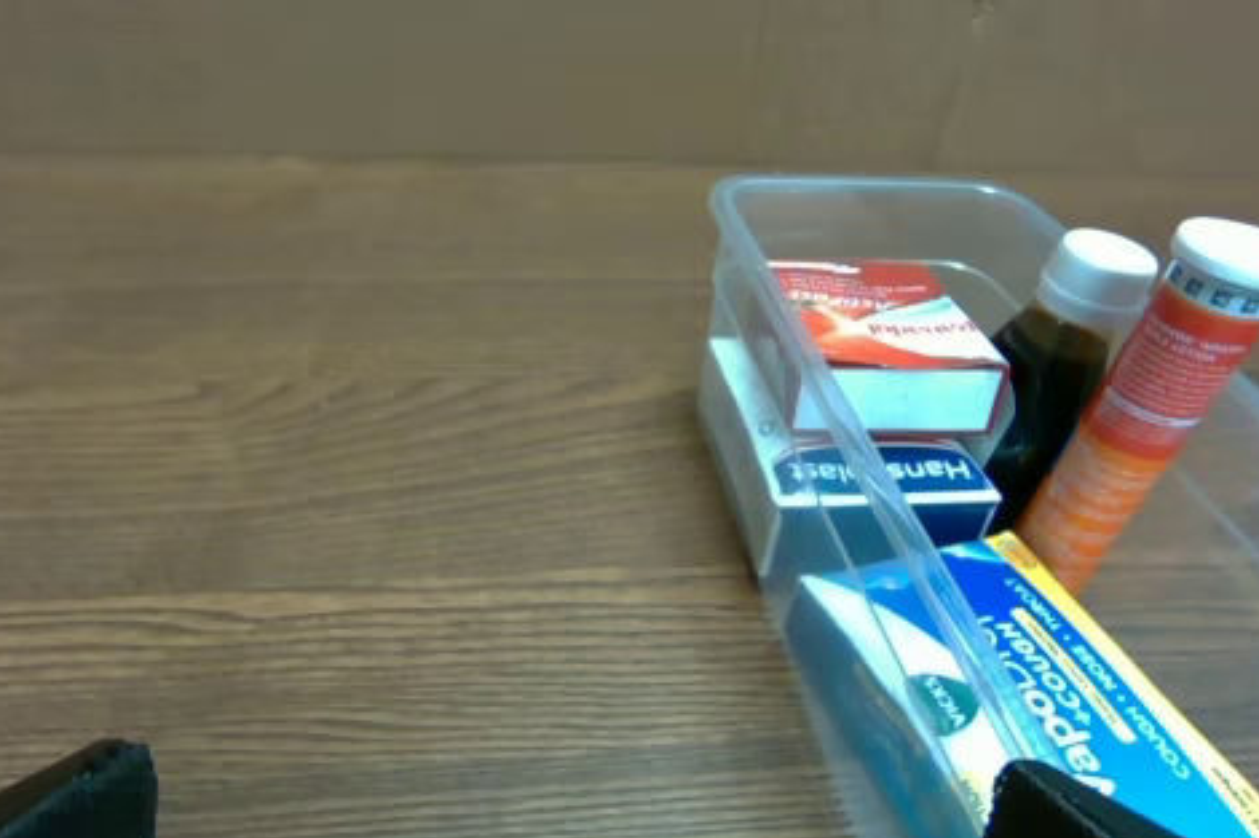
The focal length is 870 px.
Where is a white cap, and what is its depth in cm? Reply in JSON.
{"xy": [1246, 255], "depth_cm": 22.1}
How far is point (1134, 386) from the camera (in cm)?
24.8
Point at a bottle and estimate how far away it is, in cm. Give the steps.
Location: (1096, 277)
Edges: (986, 468), (1115, 237)
Size in pixels = sqrt((1115 - 986)^2 + (468 - 237)^2) = 265 px
Actual size ≈ 8.4 cm
Distance from the camera = focal length * actual size / size in pixels = 870 * 8.4 / 265 = 27.6 cm
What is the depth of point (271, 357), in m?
0.396
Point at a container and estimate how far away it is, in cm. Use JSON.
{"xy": [1252, 593], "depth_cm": 23.1}
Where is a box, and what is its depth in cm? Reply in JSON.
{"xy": [783, 467], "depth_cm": 29.0}
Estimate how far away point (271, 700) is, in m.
0.265
